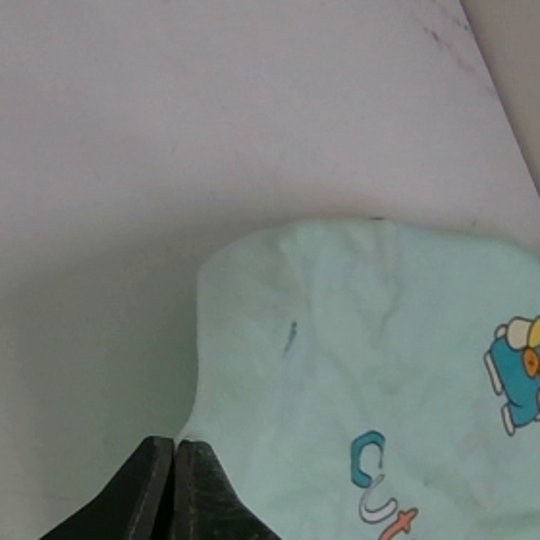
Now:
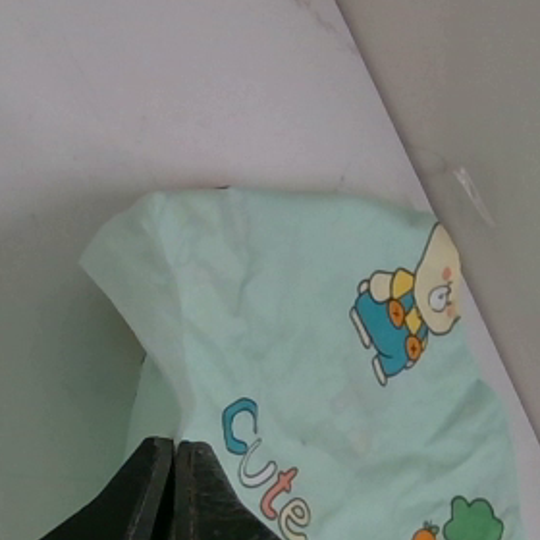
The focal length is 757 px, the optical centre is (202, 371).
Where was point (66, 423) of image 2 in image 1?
hidden
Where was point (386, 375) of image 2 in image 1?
[515, 425]
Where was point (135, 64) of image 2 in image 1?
[277, 101]
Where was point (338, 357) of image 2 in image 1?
[460, 407]
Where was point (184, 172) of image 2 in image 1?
[317, 210]
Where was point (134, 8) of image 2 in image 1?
[278, 46]
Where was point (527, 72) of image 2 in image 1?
out of view
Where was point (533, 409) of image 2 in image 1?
out of view
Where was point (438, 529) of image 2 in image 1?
out of view
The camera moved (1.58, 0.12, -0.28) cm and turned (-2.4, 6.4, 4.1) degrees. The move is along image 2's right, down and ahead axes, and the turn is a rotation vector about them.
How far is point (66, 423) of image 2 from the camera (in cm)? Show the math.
In image 1: hidden, so can't triangulate
Depth by eye ~ 29.6 cm
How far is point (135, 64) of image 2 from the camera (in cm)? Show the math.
In image 1: (277, 101)
Lens distortion: small
With the camera's turn undone = (277, 101) rotated by (2.4, -6.4, -4.1) degrees = (172, 64)
Disparity in x = 172 - 135 = 37 px
Pixels from centre = 172 - 202 = -30 px
Depth = (focal length * move right - pixels from centre * move ahead) / disparity = (757 * 1.58 - (-30) * (-0.28)) / 37 = (1196.06 - 8.4) / 37 = 1187.66 / 37 = 32.1 cm
